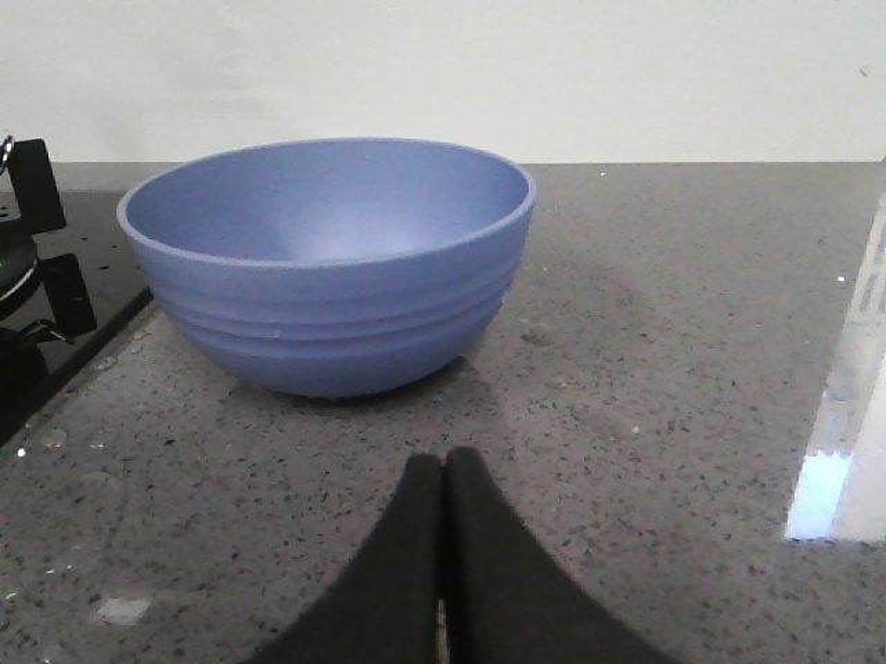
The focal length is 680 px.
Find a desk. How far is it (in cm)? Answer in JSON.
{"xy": [665, 401], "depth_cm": 25.5}
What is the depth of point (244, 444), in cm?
23.6
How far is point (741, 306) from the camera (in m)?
0.325
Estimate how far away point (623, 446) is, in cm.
23.3
